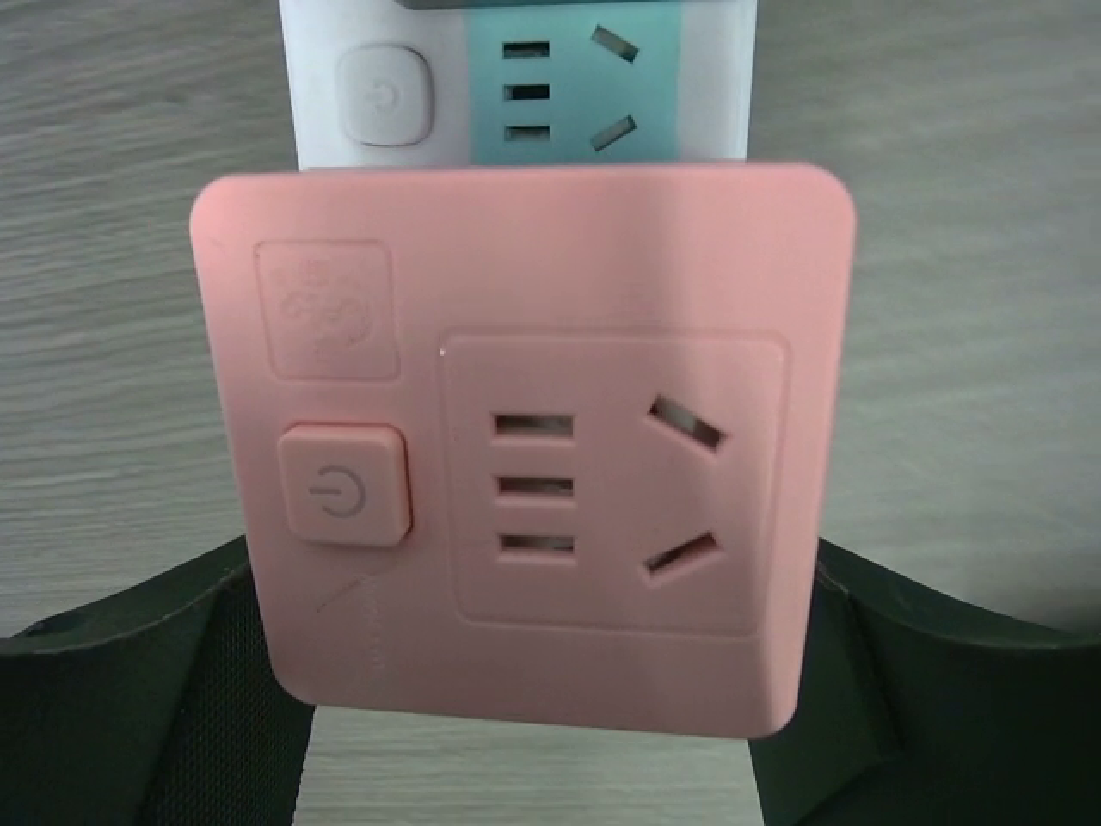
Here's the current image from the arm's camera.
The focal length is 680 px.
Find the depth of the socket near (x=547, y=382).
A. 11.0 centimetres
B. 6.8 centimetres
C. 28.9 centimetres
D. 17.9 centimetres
B. 6.8 centimetres
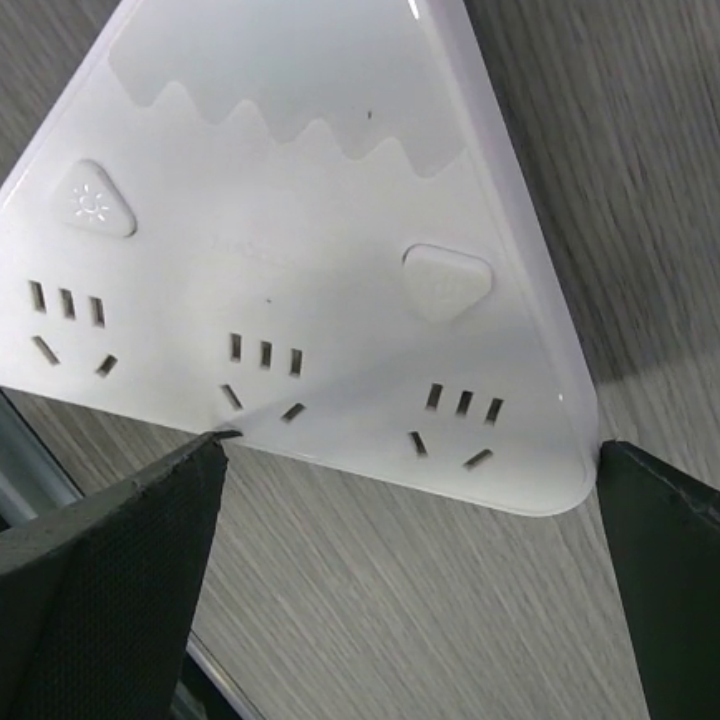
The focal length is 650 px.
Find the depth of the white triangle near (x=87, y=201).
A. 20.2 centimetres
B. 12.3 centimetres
B. 12.3 centimetres
